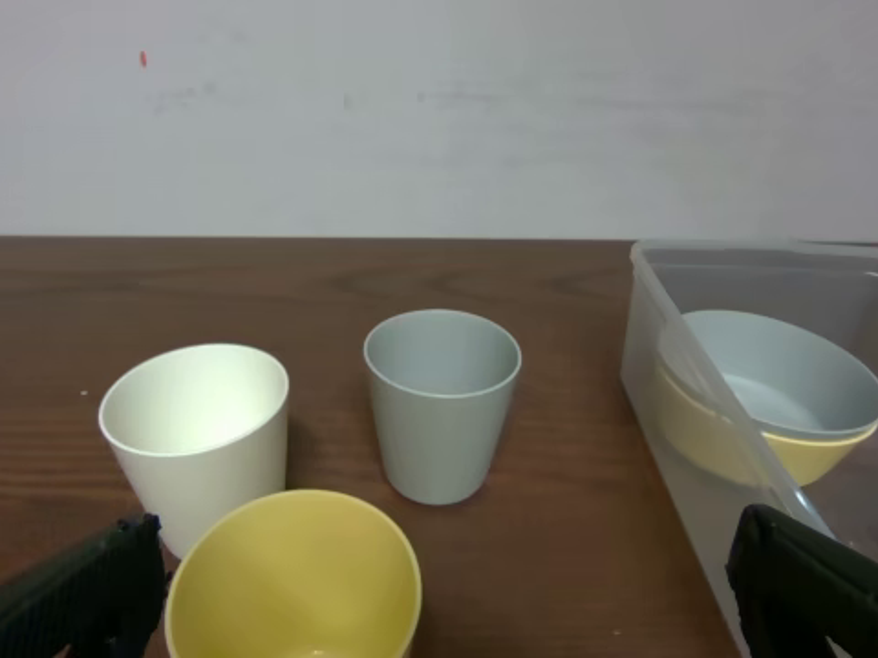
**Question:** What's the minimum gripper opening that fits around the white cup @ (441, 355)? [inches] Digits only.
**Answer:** 2.6

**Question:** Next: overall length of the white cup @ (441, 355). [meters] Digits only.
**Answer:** 0.100

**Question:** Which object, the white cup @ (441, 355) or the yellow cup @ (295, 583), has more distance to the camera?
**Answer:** white cup

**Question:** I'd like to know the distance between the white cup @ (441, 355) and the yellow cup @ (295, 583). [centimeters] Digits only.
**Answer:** 14.4

